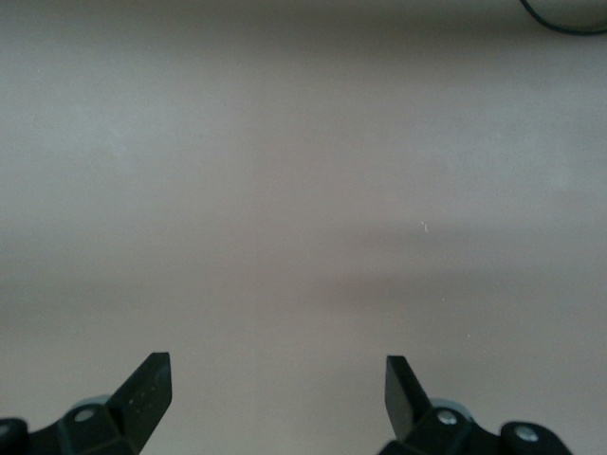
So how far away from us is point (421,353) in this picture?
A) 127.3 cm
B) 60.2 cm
B)
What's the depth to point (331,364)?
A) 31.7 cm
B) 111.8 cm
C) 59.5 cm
C)
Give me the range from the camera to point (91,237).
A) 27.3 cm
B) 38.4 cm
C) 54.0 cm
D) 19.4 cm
C)
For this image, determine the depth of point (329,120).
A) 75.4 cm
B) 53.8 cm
B)
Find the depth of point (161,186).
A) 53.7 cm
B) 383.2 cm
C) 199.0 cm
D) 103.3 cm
A)
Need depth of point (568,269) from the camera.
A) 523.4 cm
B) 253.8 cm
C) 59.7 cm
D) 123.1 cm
C)
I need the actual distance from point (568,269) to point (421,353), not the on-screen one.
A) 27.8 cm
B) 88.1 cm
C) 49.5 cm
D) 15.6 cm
A)
